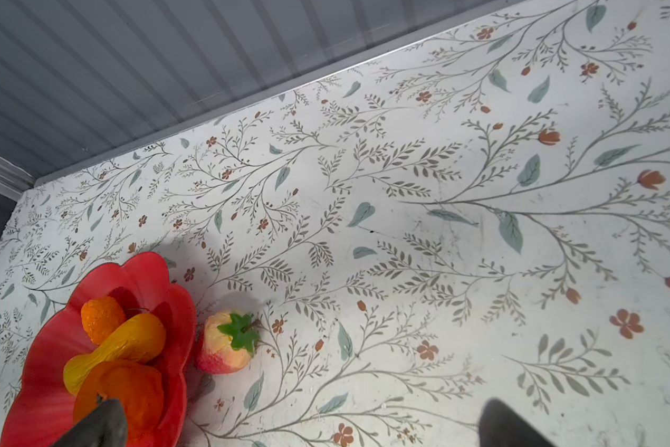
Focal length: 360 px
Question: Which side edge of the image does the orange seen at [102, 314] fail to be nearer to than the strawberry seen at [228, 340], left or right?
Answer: right

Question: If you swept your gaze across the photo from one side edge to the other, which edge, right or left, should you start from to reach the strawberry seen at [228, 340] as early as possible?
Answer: left

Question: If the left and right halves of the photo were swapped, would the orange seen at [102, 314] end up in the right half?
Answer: yes

